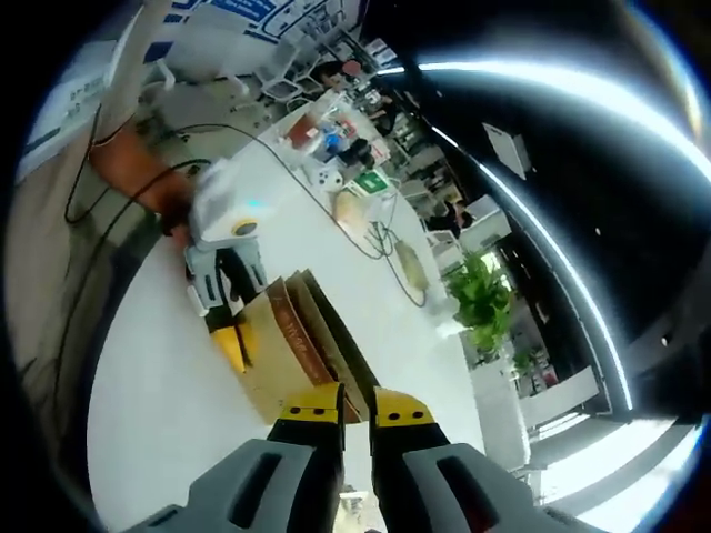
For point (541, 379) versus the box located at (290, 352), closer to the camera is the box located at (290, 352).
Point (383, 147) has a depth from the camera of 1.2 m.
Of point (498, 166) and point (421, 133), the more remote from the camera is point (421, 133).
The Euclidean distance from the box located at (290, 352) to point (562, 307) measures 5.4 m.
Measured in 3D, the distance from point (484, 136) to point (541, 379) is 5.2 m.
